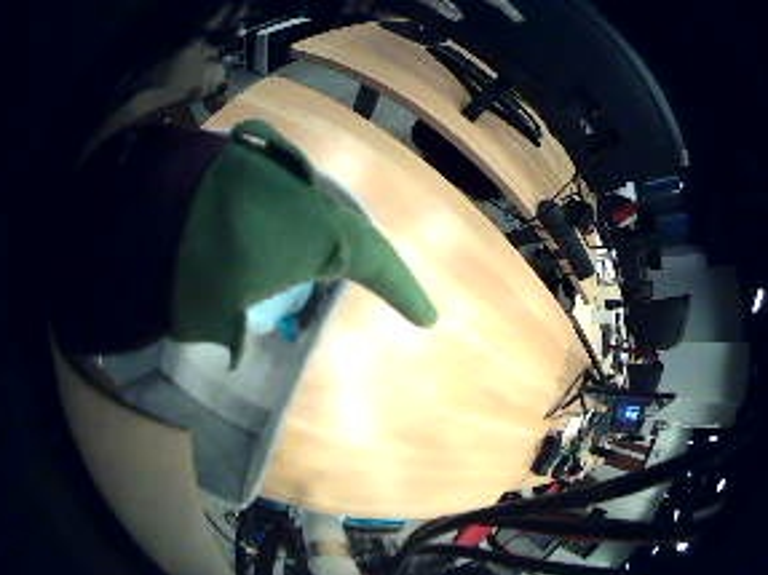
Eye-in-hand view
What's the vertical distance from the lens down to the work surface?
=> 32.2 cm.
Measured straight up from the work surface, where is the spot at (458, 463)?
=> 0.0 cm.
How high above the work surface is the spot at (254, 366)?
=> 2.3 cm.
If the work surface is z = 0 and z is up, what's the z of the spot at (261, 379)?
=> 2.2 cm.
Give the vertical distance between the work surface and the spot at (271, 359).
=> 2.2 cm.
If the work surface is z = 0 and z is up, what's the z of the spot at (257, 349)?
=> 2.3 cm.
